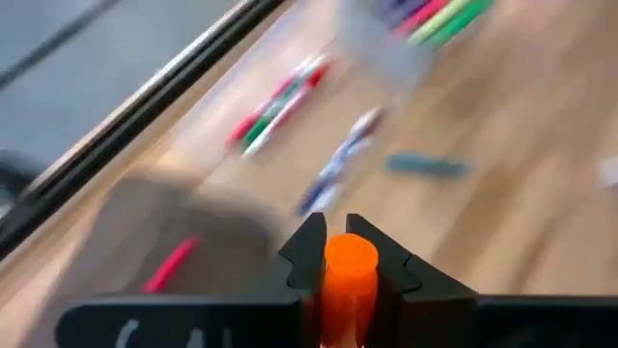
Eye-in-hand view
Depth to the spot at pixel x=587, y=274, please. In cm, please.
about 29.3cm
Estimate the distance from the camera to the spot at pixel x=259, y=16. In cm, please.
about 38.9cm
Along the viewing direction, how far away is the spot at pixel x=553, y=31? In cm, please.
about 39.1cm
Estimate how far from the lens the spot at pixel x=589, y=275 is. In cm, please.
about 29.3cm
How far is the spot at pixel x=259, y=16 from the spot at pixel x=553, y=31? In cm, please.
about 37.2cm
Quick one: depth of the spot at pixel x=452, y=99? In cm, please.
about 35.8cm
